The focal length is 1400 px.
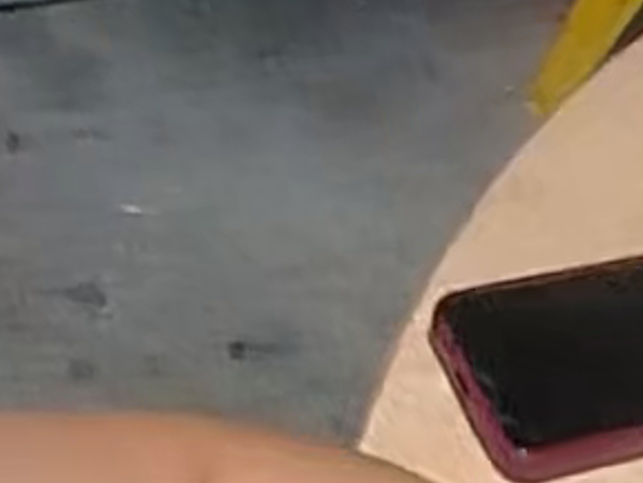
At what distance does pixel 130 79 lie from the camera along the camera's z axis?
1671 mm

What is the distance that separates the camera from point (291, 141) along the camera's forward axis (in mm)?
1619

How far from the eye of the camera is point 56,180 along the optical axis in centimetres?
153.4

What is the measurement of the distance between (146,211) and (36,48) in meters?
0.287

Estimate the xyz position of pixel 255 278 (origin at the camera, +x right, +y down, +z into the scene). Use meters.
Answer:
(-0.069, 0.038, 1.487)

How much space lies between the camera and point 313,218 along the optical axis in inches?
60.44

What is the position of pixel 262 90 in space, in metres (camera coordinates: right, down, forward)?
(-0.070, -0.179, 1.665)

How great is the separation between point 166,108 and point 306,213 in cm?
23.4

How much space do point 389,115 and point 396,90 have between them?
4.3cm

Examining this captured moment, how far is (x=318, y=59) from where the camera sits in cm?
169.4

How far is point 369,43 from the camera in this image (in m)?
1.715

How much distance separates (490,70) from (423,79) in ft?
0.270

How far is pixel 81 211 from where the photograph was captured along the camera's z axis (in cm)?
151.9

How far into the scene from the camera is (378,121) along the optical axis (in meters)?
1.645

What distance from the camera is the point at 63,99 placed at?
1635mm

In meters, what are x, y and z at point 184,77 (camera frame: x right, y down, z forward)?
(-0.164, -0.196, 1.677)

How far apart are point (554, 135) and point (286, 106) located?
3.532ft
